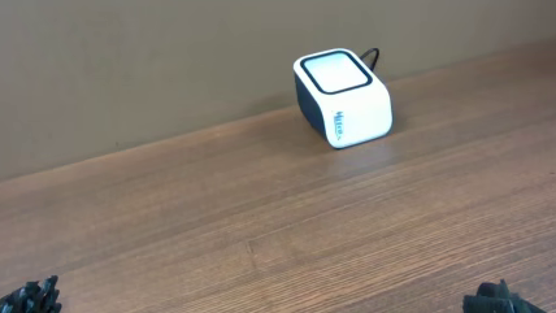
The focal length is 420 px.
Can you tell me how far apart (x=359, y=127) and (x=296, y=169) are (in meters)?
0.095

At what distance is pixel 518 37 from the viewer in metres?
0.752

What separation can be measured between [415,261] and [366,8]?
1.404ft

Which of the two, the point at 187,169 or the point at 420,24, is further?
the point at 420,24

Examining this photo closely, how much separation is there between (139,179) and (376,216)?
29.5cm

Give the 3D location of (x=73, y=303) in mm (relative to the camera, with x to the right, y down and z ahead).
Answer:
(-175, 126, 351)

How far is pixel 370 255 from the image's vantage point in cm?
35.6

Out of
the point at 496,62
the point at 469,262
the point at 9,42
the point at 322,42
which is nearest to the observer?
the point at 469,262

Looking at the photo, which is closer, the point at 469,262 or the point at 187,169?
the point at 469,262

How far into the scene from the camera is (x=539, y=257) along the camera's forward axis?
1.082ft

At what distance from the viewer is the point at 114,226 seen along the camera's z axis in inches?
17.34

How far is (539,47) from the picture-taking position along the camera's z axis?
0.734m

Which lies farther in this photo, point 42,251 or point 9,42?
point 9,42

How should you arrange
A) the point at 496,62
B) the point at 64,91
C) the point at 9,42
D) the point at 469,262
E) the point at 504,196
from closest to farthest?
the point at 469,262 < the point at 504,196 < the point at 9,42 < the point at 64,91 < the point at 496,62

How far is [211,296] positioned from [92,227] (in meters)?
0.182

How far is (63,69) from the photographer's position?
543mm

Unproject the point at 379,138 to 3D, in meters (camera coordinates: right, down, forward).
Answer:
(0.126, -0.022, 0.530)

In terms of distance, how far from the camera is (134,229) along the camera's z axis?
0.433 m

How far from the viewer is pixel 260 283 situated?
1.127ft

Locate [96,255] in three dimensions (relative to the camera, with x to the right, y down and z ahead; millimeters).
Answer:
(-177, 96, 403)

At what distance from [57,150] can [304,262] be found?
1.361 feet

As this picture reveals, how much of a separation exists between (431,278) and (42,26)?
0.520m

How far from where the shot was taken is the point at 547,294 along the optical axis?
301 millimetres
